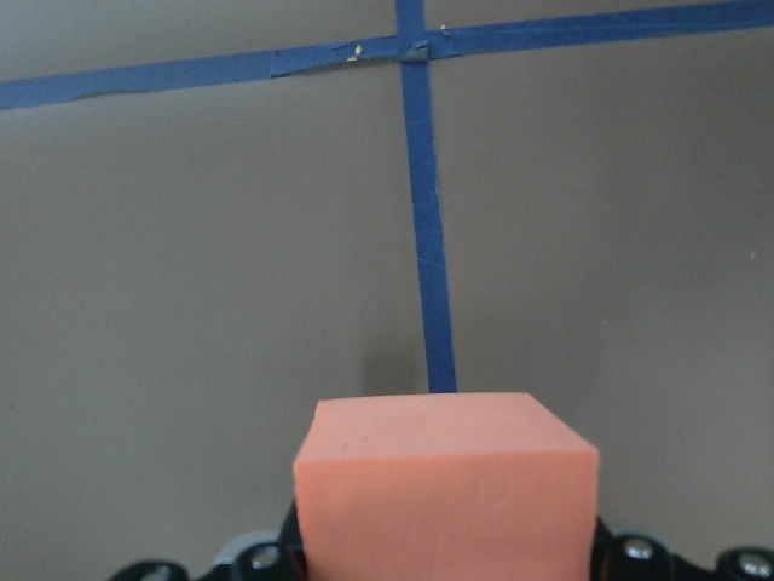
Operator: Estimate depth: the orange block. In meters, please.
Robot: 0.113
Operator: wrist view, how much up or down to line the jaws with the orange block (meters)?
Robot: up 0.024
